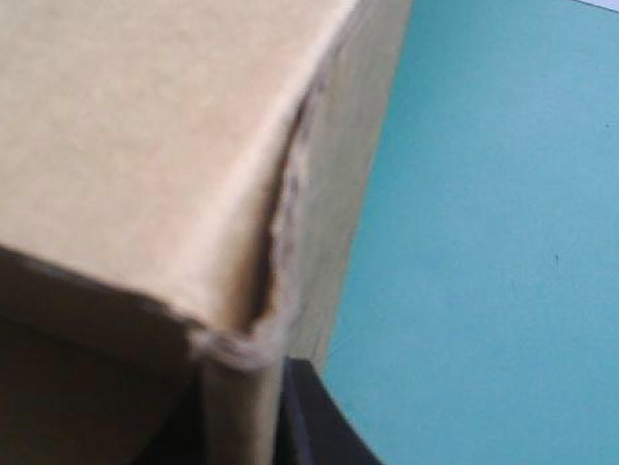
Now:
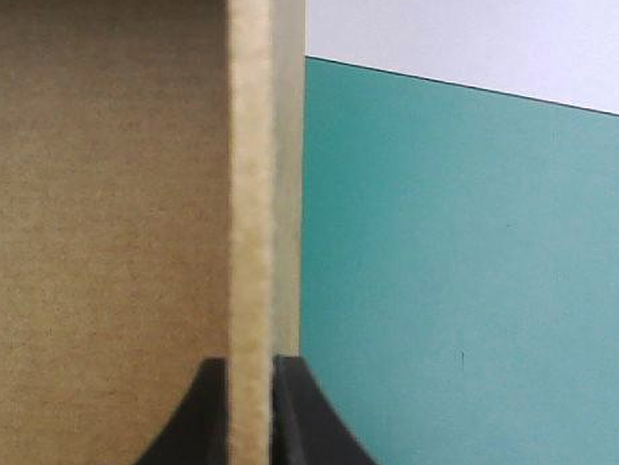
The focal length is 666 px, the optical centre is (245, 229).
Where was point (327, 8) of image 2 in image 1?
out of view
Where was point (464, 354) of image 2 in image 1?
[535, 239]
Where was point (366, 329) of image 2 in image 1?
[395, 193]
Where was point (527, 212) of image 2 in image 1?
[607, 102]
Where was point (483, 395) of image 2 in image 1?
[566, 289]
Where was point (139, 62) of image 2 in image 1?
out of view
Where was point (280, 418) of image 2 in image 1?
on the gripper
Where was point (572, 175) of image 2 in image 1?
out of view
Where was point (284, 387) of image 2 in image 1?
on the gripper
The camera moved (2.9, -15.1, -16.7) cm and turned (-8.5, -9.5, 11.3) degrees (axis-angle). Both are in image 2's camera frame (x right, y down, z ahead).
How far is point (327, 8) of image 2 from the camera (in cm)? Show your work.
Same point in image 1: out of view, so can't triangulate
Depth by eye ≈ 62.9 cm
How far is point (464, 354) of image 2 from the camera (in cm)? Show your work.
Same point in image 1: (535, 239)
Lens distortion: small
Corrected for the turn = (535, 239) rotated by (8.5, 9.5, -11.3) degrees = (669, 61)
Shift in y = 61 − 354 = -293 px
Pixels from centre = 61 − 229 = -168 px
Depth = (focal length × move down − pixels from centre × move ahead) / shift = (666 × (-15.1) − (-168) × (-16.7)) / (-293) = (-10056.6 − 2805.6) / (-293) = -12862.2 / (-293) = 43.9 cm
